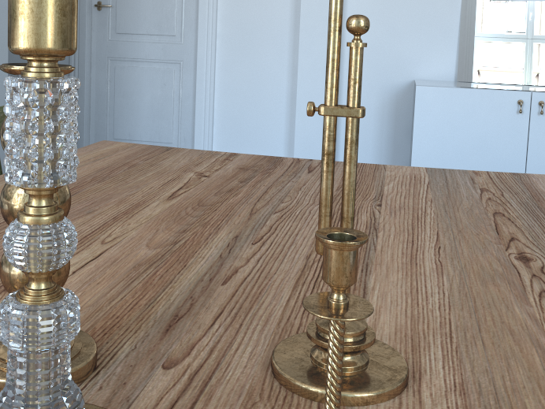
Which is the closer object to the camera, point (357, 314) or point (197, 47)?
point (357, 314)

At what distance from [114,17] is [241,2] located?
0.92 meters

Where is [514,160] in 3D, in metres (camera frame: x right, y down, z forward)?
(1.30, -0.24, 3.78)

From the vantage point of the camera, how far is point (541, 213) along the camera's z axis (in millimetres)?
1147

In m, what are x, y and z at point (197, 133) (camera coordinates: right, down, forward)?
(-0.50, -0.47, 4.63)

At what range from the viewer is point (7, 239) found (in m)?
0.40

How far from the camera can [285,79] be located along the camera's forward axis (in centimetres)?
446

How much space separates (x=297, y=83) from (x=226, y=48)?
585mm

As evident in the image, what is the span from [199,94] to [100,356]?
160 inches

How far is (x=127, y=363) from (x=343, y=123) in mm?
3956

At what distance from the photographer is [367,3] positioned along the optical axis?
425 cm

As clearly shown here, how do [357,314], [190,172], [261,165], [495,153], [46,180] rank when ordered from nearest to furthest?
[46,180]
[357,314]
[190,172]
[261,165]
[495,153]

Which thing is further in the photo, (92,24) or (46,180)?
(92,24)

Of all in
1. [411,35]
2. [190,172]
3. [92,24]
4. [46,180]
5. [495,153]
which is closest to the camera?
[46,180]

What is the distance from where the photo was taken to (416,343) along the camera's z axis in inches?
26.1

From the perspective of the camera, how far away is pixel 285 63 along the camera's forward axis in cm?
444

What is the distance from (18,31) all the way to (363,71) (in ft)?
13.5

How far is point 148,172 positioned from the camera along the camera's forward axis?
1.33 metres

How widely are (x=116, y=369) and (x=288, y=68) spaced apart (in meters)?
3.99

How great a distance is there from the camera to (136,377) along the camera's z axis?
578 mm

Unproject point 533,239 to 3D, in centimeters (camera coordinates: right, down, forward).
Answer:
(37, 5, 100)

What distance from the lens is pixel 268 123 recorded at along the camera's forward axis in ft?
14.9

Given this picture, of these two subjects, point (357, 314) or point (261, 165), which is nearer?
point (357, 314)
